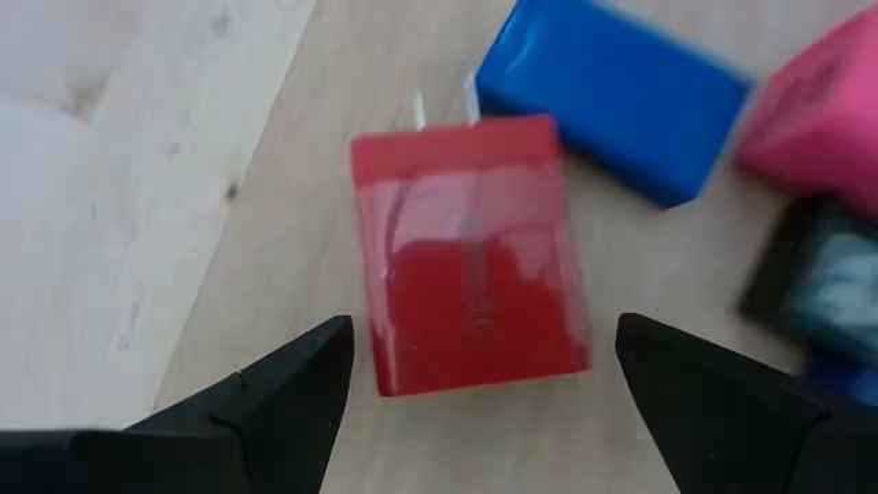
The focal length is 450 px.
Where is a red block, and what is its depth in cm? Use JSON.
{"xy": [473, 247], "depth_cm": 9.8}
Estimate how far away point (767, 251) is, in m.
0.123
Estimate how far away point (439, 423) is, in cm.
11.9
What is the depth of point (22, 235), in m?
0.122
